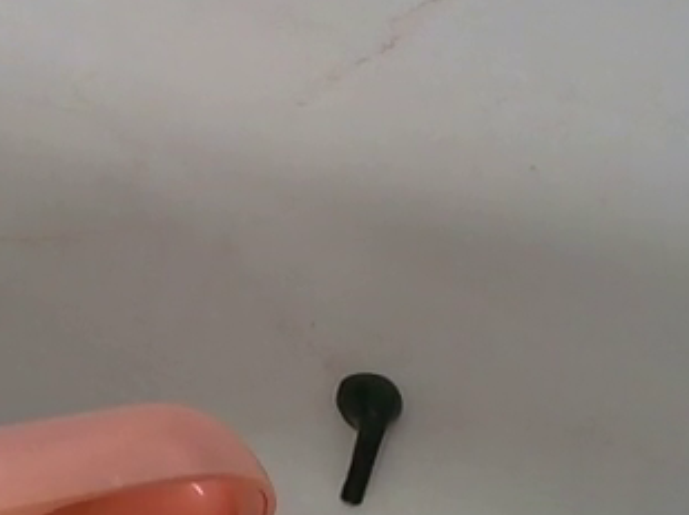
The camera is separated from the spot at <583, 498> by 8.7 inches.
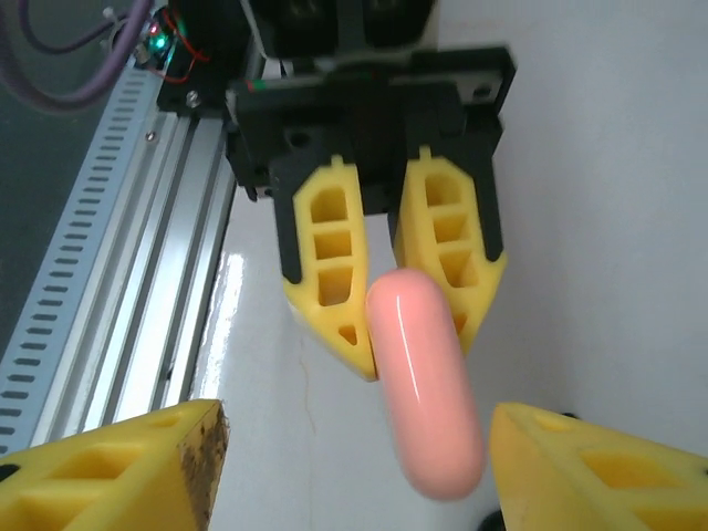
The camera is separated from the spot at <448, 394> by 4.1 inches.
